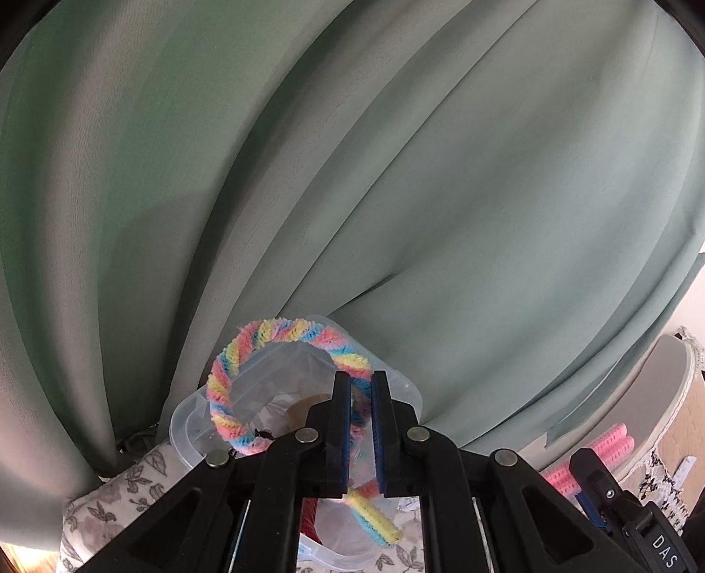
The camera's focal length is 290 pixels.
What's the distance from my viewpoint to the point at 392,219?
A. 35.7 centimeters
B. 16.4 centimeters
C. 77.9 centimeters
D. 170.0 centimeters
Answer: A
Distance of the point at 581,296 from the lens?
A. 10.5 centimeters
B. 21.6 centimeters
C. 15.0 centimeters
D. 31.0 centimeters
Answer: D
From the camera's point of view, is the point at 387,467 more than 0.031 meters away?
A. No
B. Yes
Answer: B
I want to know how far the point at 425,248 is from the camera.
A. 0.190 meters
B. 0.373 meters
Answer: B
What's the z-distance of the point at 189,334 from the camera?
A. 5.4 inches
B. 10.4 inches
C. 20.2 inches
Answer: B
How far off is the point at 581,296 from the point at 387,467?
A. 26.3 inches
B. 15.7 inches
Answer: B
